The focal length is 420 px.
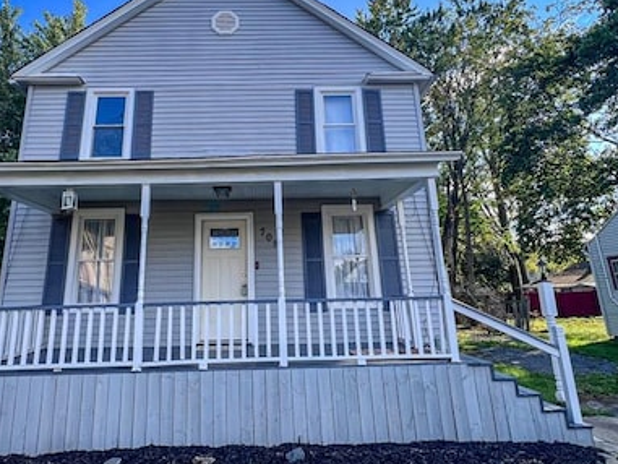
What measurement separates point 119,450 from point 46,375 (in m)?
1.22

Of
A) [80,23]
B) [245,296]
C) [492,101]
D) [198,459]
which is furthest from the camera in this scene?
[492,101]

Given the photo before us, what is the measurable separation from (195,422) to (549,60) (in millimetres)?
19135

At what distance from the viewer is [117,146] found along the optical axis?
6988 mm

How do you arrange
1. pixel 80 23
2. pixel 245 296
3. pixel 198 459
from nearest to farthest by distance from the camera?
1. pixel 198 459
2. pixel 245 296
3. pixel 80 23

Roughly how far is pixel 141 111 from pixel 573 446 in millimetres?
7532

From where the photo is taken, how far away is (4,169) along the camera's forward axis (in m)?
5.08

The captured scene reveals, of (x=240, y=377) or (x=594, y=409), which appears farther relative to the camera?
(x=594, y=409)

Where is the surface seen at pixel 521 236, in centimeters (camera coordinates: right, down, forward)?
(926, 0, 2045)

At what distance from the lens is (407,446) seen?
5.17 metres

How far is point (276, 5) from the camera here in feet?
25.6

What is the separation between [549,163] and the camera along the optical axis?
19.1m

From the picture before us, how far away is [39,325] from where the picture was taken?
4912mm

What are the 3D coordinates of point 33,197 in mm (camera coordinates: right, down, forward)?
(-4199, -535, 5901)

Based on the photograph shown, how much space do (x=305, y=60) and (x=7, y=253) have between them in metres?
6.20

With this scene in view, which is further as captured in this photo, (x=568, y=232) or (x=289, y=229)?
(x=568, y=232)

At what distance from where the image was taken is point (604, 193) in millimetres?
19250

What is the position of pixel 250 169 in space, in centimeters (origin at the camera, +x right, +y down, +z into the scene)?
(-84, -88, 565)

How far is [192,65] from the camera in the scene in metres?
7.38

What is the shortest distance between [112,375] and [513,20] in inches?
785

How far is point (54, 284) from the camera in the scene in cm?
637

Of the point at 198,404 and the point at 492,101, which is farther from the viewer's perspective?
the point at 492,101

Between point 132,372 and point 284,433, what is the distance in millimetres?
1920
